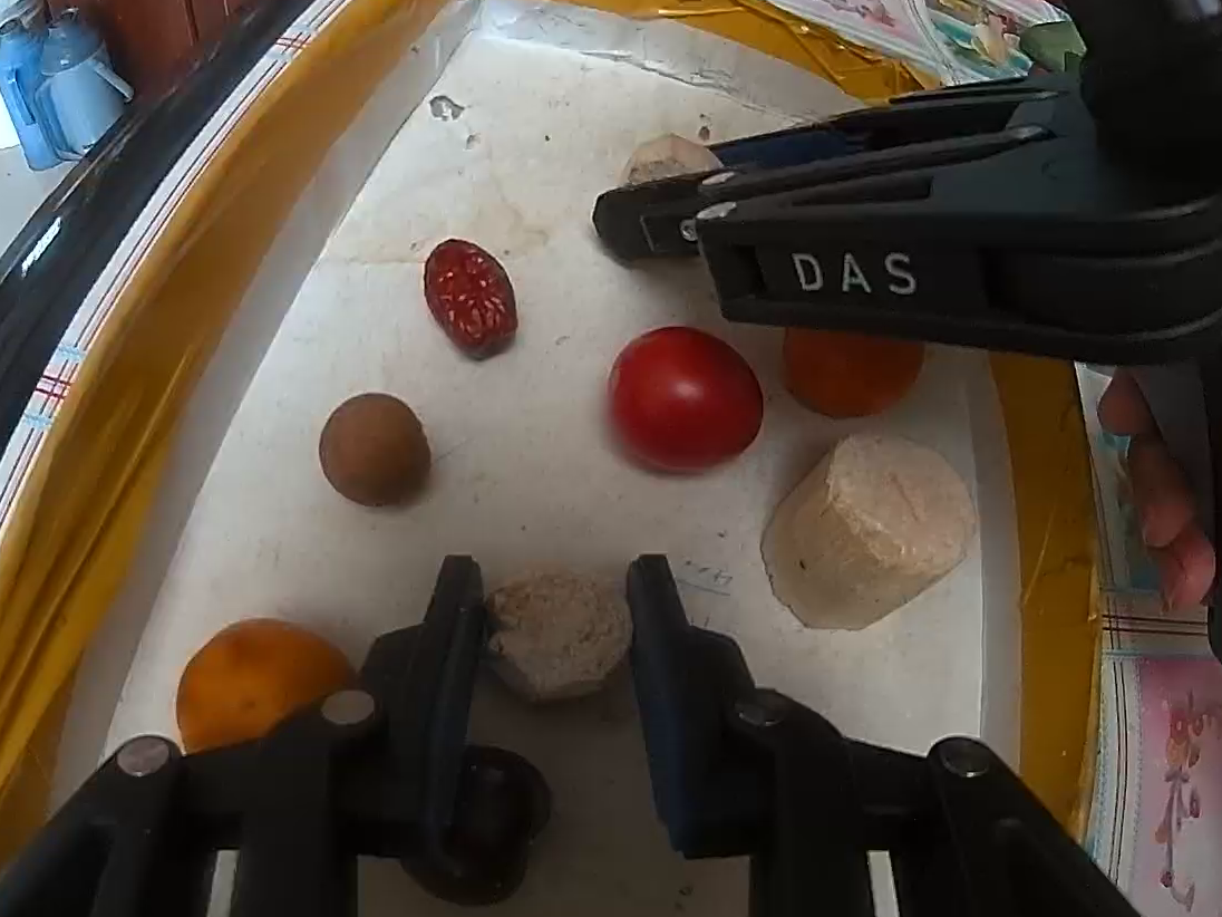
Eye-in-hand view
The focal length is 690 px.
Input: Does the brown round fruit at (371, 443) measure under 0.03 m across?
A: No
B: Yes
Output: B
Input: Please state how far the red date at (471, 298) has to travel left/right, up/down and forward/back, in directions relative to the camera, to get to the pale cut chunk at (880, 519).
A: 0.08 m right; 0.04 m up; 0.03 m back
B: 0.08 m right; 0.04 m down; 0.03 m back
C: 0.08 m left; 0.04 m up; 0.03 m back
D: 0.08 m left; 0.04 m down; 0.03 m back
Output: B
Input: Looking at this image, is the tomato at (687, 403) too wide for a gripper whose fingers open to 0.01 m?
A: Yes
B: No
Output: A
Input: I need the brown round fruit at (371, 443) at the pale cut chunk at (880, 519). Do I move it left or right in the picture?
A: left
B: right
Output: B
